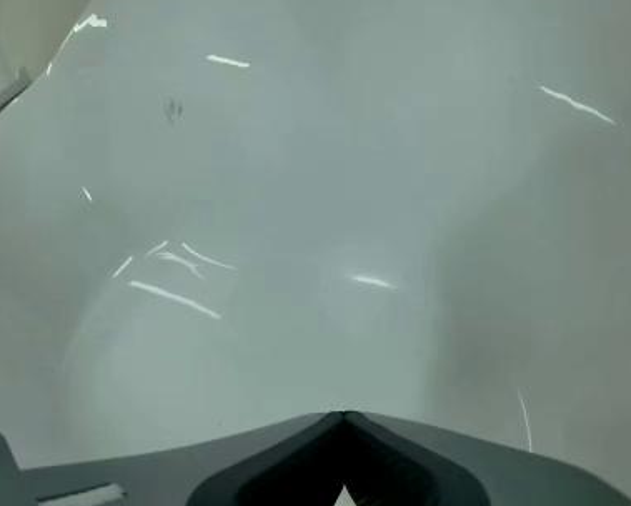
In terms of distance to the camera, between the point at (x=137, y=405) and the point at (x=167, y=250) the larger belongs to the point at (x=167, y=250).
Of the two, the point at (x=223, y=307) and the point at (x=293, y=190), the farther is the point at (x=223, y=307).
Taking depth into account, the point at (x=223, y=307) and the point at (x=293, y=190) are 177 millimeters apart.
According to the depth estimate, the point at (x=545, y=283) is 159 millimeters from the camera.
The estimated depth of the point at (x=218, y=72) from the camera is 241 millimeters.
